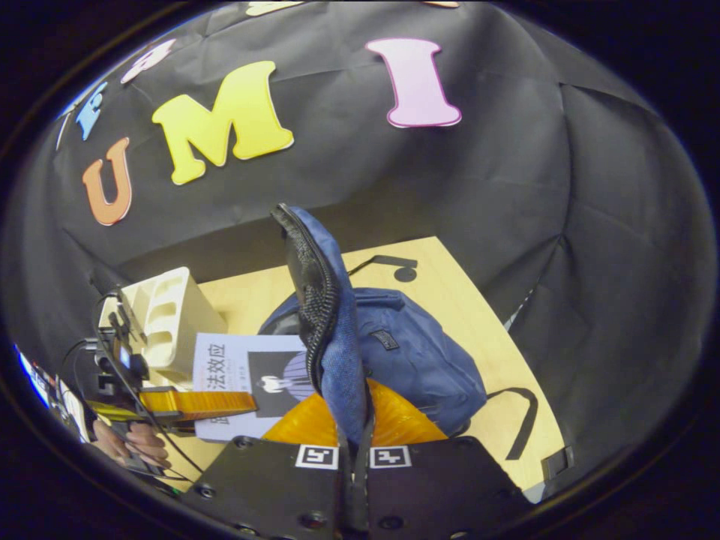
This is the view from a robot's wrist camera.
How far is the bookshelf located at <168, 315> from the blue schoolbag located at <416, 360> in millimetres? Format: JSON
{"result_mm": 475}
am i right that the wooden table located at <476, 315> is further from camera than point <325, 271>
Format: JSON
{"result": true}
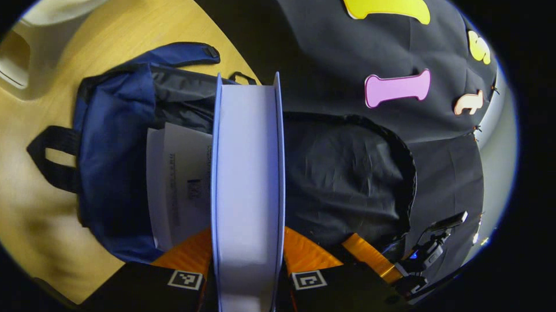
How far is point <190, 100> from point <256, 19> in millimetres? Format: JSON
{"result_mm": 322}
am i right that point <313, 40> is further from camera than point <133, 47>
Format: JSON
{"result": true}
